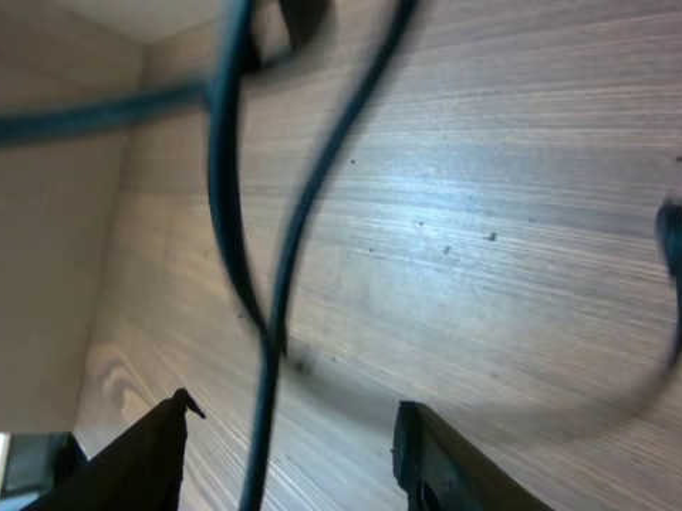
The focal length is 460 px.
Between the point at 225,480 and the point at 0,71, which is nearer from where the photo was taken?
the point at 225,480

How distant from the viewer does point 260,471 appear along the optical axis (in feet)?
1.59

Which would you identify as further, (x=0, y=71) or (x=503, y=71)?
(x=0, y=71)

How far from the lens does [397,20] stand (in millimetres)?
431

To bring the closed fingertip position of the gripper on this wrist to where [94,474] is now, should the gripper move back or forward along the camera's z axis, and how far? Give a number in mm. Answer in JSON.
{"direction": "back", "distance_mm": 35}

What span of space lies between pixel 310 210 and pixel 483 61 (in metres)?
0.21

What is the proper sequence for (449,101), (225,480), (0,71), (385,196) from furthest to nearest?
1. (0,71)
2. (225,480)
3. (385,196)
4. (449,101)

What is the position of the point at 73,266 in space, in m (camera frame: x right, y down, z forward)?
(-0.514, 0.021, 0.835)

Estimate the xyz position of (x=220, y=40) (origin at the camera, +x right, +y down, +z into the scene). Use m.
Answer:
(-0.175, -0.314, 0.654)

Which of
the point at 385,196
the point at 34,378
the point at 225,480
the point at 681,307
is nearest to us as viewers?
the point at 681,307

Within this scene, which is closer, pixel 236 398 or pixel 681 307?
pixel 681 307

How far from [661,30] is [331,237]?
0.931 ft

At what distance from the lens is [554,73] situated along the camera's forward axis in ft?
1.08

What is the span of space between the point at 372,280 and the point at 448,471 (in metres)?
0.34

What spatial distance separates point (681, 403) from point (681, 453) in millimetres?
26

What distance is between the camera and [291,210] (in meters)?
0.50

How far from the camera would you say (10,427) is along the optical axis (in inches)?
32.27

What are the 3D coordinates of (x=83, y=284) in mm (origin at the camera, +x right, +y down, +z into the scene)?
(-506, 57, 857)

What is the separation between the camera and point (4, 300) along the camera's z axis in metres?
0.77

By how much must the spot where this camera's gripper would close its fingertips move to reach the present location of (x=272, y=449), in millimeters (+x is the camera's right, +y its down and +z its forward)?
(-64, 169, 384)

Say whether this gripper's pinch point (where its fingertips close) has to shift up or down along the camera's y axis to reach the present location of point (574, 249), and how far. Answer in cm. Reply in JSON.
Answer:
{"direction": "up", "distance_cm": 3.9}

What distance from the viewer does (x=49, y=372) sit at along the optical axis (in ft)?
2.77

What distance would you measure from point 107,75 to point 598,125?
0.81 metres

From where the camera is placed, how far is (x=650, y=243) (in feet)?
0.93

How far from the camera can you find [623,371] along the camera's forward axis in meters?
0.28

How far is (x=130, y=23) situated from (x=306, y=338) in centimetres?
64.4

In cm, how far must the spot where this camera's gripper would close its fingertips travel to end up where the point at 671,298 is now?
26.3
